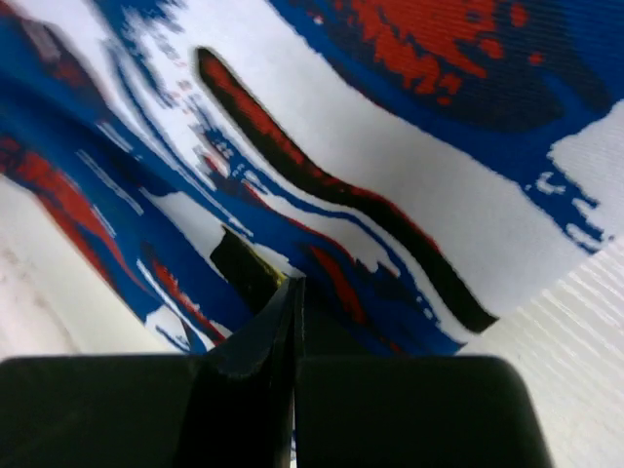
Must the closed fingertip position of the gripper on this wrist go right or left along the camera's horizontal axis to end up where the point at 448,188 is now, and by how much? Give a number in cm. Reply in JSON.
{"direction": "right", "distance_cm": 4.2}

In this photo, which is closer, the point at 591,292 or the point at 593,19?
the point at 593,19

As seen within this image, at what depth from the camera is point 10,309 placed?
11.21 inches

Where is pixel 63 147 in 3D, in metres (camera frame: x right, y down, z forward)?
(-0.112, -0.040, 0.170)

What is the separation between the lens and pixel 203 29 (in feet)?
0.400

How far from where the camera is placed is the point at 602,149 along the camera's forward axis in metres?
0.088

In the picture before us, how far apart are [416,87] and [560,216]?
0.163ft

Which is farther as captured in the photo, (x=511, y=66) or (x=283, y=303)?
(x=283, y=303)

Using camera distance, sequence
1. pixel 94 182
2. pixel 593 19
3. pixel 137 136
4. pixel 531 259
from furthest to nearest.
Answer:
pixel 94 182
pixel 137 136
pixel 531 259
pixel 593 19

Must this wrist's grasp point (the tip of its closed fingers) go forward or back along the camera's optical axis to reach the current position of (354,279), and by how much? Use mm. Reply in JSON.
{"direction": "back", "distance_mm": 21}

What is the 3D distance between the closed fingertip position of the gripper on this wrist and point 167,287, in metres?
0.061

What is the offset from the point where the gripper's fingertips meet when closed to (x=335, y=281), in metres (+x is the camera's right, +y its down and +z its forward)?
(0.013, -0.004, -0.018)

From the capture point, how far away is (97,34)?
14.1cm

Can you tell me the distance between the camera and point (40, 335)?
0.270m

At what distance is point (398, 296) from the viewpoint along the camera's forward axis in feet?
0.401

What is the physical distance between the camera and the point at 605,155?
0.088 meters

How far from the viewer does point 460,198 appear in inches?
4.12

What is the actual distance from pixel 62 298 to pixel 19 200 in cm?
7.1

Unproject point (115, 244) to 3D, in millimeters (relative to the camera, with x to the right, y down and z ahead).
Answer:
(-90, 3, 175)

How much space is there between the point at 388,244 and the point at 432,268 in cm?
1.5

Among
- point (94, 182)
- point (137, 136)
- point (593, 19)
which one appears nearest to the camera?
point (593, 19)

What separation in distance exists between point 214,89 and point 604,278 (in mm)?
130

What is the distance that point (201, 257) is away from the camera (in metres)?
0.163

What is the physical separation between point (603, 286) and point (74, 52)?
19.8 centimetres

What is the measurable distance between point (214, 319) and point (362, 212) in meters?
0.080

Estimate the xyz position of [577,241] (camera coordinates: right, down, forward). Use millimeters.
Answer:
(68, 1, 99)
